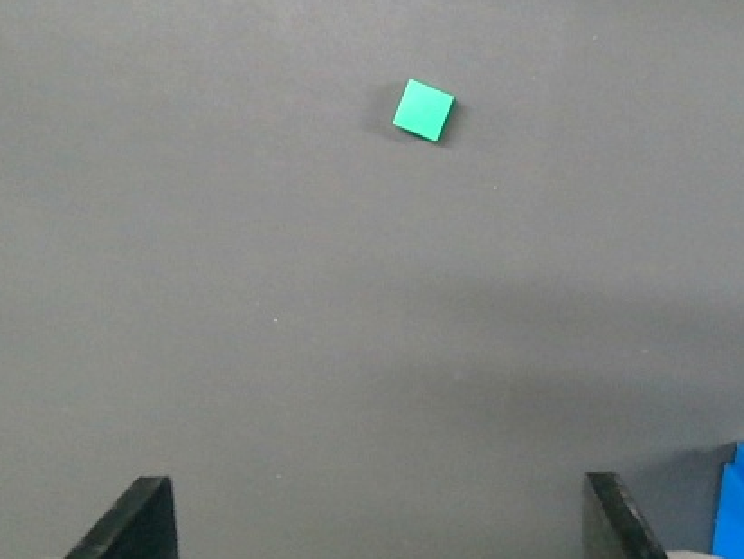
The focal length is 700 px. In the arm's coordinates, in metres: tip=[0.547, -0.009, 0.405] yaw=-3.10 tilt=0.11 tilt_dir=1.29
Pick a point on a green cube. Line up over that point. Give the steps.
Green cube: at (422, 114)
Going straight down, the gripper lands at: (429, 238)
Offset right in the picture ≈ -0.002 m
Offset up in the picture ≈ 0.098 m
Picture right, in the arm's axes = (cos(yaw), sin(yaw)) = (cos(-3.10), sin(-3.10)) = (-0.999, -0.042)
Picture up, in the arm's axes = (-sin(yaw), cos(yaw)) = (0.042, -0.999)
Move = offset right × picture right + offset up × picture up = -0.002 × (-0.999, -0.042) + 0.098 × (0.042, -0.999) = (0.006, -0.098) m
New position = tip + move = (0.547, -0.009) + (0.006, -0.098) = (0.553, -0.107) m
Distance to move = √(0.006² + (-0.098)²) = 0.098 m
Lined up already (within 0.02 m)? 0.098 ≥ 0.02, so no
